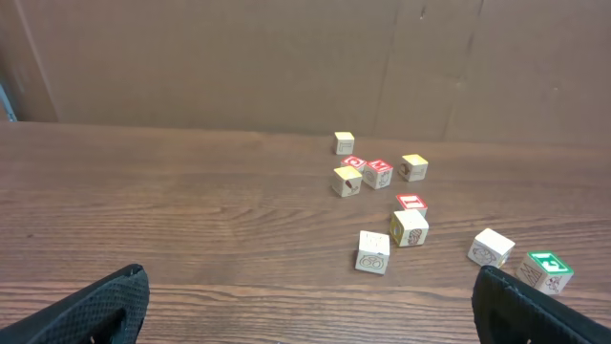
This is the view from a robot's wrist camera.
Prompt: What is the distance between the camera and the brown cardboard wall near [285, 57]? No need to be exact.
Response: 558 mm

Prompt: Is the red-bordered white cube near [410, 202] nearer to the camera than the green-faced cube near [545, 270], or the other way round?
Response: The green-faced cube

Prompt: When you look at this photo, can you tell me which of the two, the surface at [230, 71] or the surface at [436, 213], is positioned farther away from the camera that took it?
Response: The surface at [230, 71]

